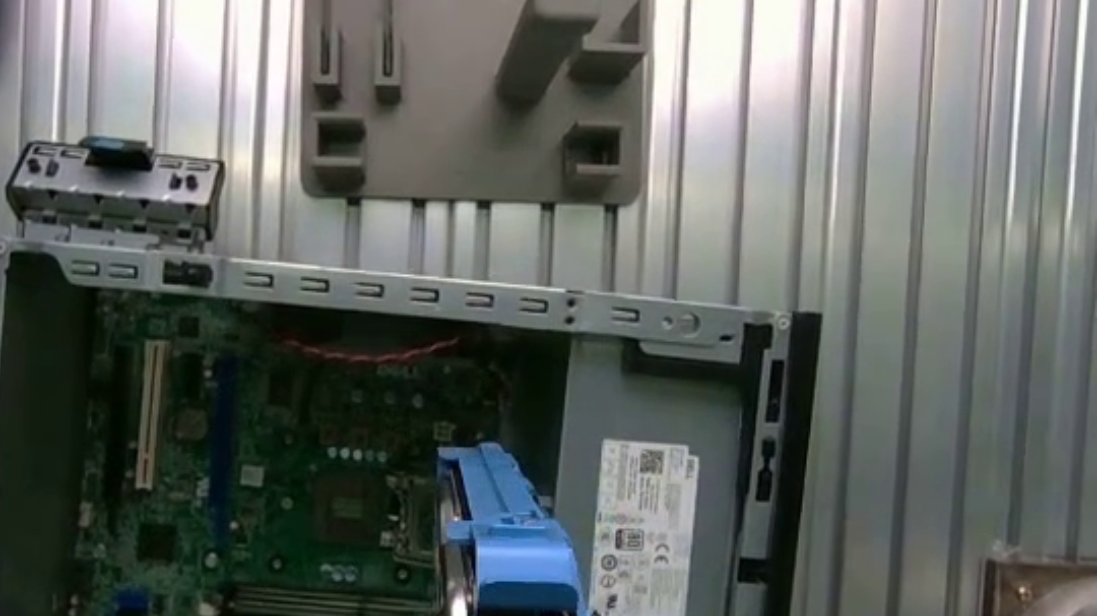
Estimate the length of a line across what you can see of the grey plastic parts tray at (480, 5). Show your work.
True size ≈ 20.3 cm
Edge pixels: (305, 26), (648, 34)
Size in pixels = √((648 − 305)² + (34 − 26)²) = 343 px
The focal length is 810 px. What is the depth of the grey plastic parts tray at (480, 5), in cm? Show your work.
Depth = focal length × true size ÷ size in pixels = 810 × 20.3 ÷ 343 = 47.9 cm
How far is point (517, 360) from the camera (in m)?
0.484
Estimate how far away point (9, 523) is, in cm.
35.8
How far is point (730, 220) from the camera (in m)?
0.508
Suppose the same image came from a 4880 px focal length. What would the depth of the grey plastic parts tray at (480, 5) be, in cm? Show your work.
Depth = focal length × true size ÷ size in pixels = 4880 × 20.3 ÷ 343 = 288.8 cm
